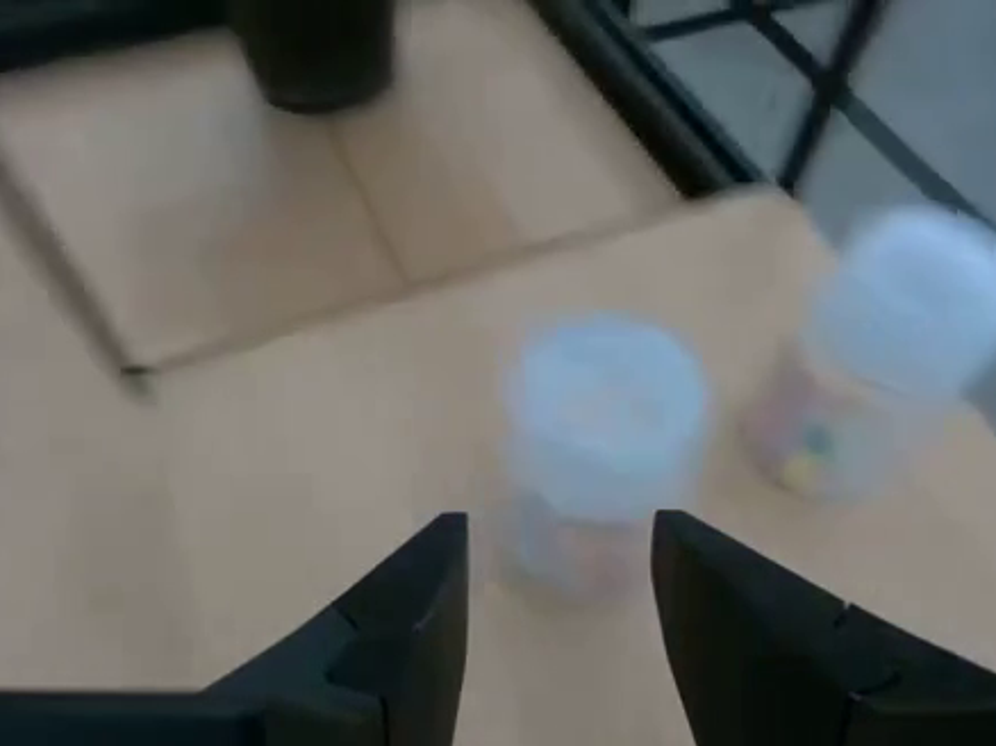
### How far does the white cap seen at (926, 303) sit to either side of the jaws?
Just about 6.8 cm to the right.

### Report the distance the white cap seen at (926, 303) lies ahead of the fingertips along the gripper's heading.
Close to 3.3 cm.

